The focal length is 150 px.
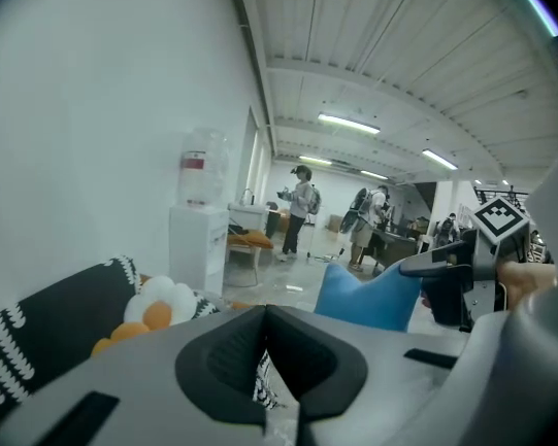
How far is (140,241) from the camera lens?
0.625 meters

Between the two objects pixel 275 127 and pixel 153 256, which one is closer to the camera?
pixel 153 256

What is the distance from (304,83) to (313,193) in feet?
6.130

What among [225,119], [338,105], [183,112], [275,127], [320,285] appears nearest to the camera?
[183,112]

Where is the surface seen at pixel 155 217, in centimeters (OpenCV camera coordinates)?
(-68.8, -3.2, 71.9)

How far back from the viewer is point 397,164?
463.3cm

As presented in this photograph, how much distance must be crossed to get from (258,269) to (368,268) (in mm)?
2249

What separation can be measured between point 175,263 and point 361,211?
2.842m

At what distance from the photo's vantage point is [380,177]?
17.539 ft

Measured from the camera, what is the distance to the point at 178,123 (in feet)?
2.387

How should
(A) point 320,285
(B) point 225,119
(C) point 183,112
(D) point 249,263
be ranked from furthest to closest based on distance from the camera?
1. (D) point 249,263
2. (A) point 320,285
3. (B) point 225,119
4. (C) point 183,112

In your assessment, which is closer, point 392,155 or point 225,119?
point 225,119

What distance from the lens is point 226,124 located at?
1.385 metres

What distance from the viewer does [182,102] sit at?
68.9 cm

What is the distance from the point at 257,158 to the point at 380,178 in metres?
4.647

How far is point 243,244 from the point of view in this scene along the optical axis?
1.591m

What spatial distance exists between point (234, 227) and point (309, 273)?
139.0cm

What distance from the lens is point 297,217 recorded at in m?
2.631

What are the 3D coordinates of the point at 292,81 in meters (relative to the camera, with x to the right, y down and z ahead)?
(0.270, -2.334, 2.072)

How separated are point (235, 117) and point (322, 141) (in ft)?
12.223

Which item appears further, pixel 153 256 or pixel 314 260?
pixel 314 260

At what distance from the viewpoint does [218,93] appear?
1048mm

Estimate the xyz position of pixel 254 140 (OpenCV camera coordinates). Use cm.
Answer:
(-55.7, -195.3, 340.5)
